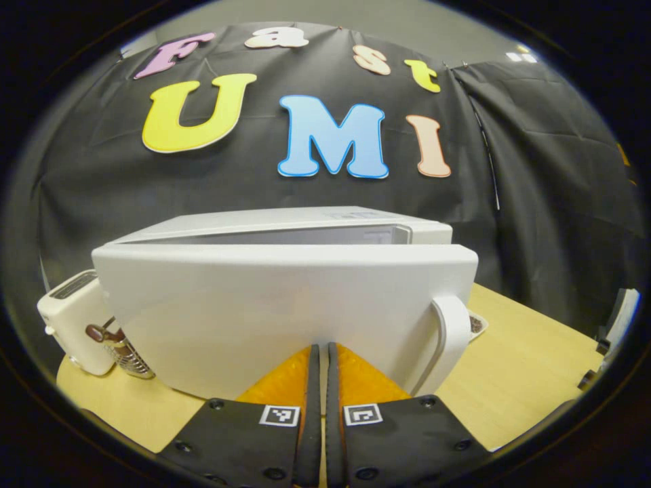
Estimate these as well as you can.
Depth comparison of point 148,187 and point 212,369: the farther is point 148,187.
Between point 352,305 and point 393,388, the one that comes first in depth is point 393,388.
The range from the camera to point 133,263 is 4.5 in.
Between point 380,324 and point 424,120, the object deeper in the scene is point 424,120.
